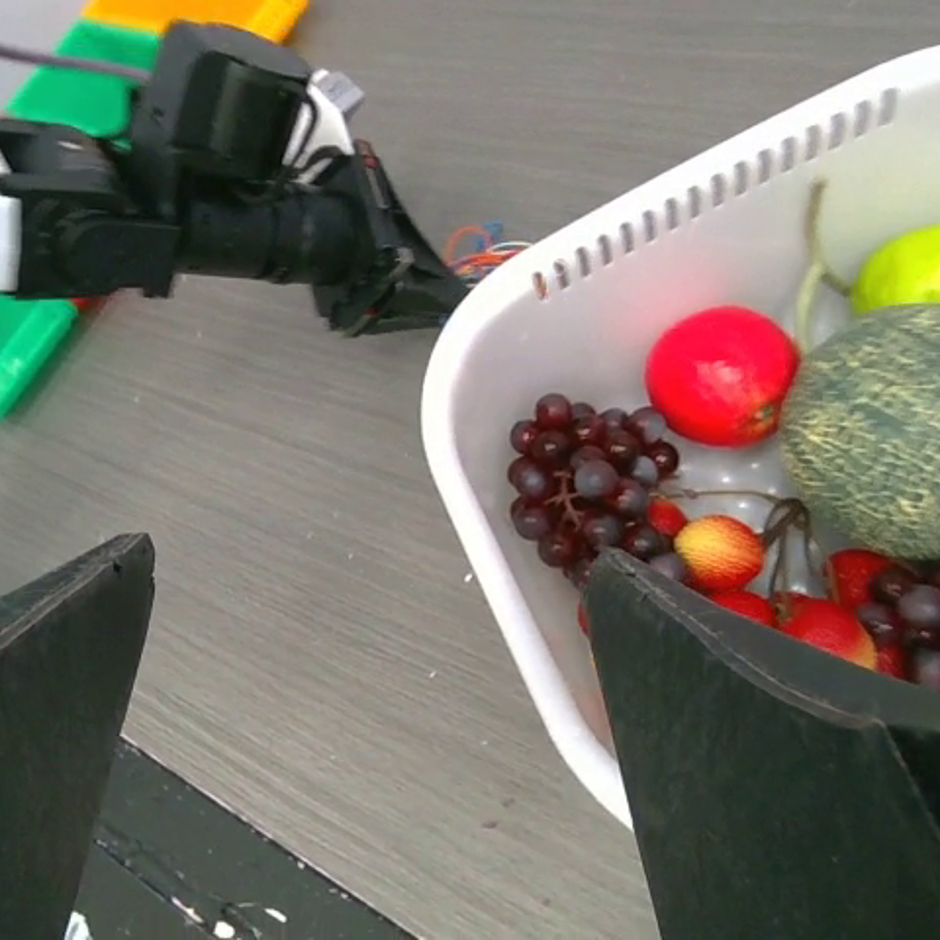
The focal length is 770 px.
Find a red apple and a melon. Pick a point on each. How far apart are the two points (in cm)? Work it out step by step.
Red apple: pixel (725, 373), depth ≈ 39.3 cm
Melon: pixel (893, 429), depth ≈ 31.9 cm
Difference across the image ≈ 5.0 cm
Depth difference = 39.3 - 31.9 = 7.4 cm
Total distance = √(difference across the image² + depth difference²) = √(5.0² + 7.4²) = 8.9 cm
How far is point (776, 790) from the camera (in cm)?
7.9
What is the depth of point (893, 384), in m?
0.321
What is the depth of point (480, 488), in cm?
39.4
